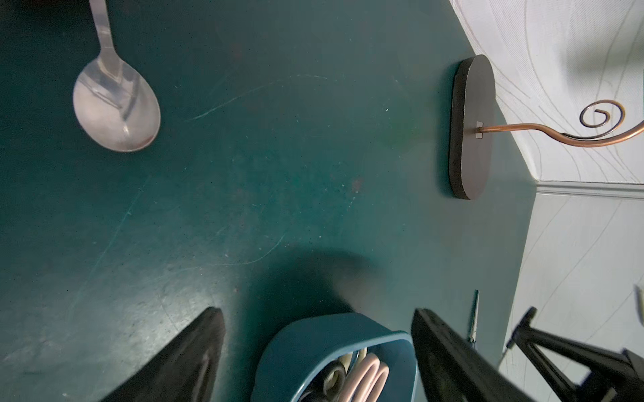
Pixel (362,127) appears at a camera distance of 0.246 m.
Pixel (580,225) appears at a camera distance of 0.605 m.
Pixel (178,374) appears at a camera distance of 0.064 m.
Pixel (435,201) appears at a camera distance of 0.345 m.
Pixel (336,155) appears at a camera distance of 0.229 m.
Pixel (396,36) appears at a camera distance of 0.266 m.
Pixel (227,48) lies at roughly 0.163 m from the camera.
The distance from pixel (580,225) to pixel (227,48) is 0.903 m.
